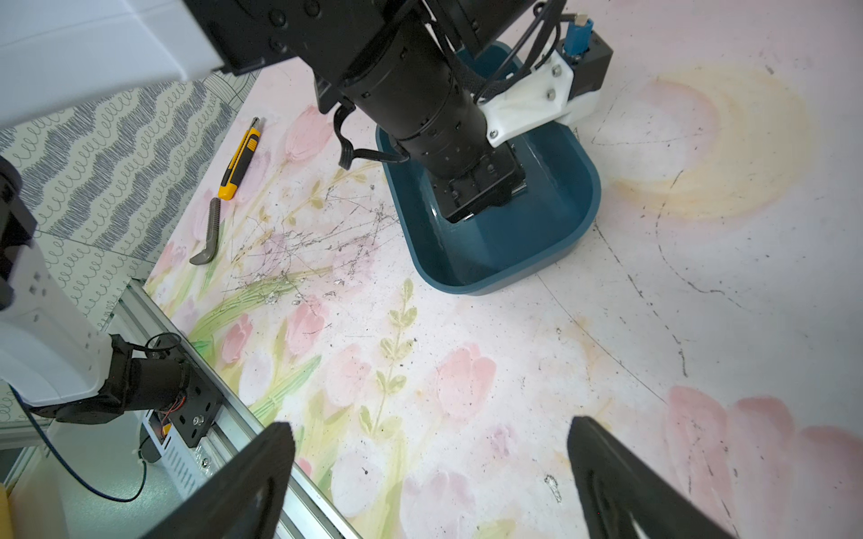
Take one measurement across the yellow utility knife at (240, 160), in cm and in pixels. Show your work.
Physical span ≈ 13.8 cm
Opposite edges: (222, 199), (257, 128)
Span in the image = √((257 − 222)² + (199 − 128)²) = 79 px
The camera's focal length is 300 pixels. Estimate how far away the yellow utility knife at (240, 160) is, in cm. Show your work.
Distance = focal length × physical span ÷ span in the image = 300 × 13.8 ÷ 79 = 52.4 cm
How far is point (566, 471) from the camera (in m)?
0.240
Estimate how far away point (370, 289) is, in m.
0.368
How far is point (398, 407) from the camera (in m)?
0.311
